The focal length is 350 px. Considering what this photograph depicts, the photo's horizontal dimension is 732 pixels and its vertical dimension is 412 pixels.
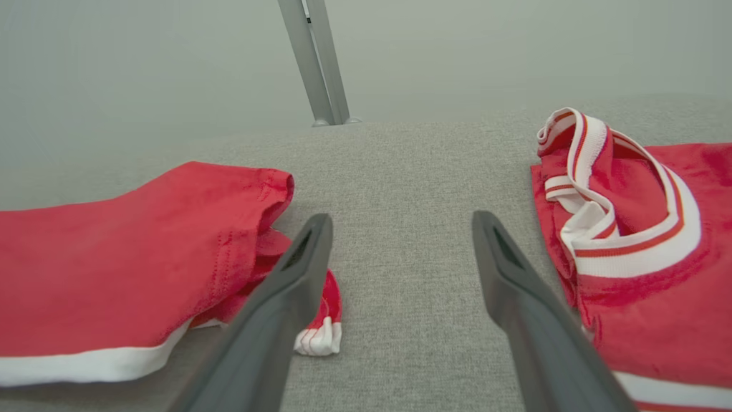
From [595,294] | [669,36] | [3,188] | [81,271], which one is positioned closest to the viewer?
[595,294]

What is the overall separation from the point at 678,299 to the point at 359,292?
0.148 meters

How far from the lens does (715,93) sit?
22.26 inches

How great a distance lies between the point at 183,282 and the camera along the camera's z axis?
0.181 metres

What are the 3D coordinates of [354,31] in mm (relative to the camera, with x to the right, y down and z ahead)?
(-19, -298, 598)

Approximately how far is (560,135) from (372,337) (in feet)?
0.615

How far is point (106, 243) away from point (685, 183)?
0.338 m

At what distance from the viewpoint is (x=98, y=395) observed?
191 mm

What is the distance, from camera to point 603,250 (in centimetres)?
15.1

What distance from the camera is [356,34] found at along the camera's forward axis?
599mm

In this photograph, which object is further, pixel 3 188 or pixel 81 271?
pixel 3 188

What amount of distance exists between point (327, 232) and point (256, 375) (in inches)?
1.79

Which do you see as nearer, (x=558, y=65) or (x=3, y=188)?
(x=3, y=188)

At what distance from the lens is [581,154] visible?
21.1cm

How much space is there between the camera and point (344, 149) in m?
0.348

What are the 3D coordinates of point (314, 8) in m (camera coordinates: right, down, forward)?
(-0.087, -0.330, 0.584)

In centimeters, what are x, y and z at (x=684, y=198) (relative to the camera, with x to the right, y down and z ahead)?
(17.4, -0.4, 18.0)

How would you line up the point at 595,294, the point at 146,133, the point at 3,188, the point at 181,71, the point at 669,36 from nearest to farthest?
the point at 595,294 → the point at 3,188 → the point at 669,36 → the point at 181,71 → the point at 146,133

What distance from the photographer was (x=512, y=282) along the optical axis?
80 millimetres

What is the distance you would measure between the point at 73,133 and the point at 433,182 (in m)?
0.913

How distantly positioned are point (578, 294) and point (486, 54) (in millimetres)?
536

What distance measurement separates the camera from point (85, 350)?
0.534 ft

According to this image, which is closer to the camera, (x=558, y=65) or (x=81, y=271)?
(x=81, y=271)
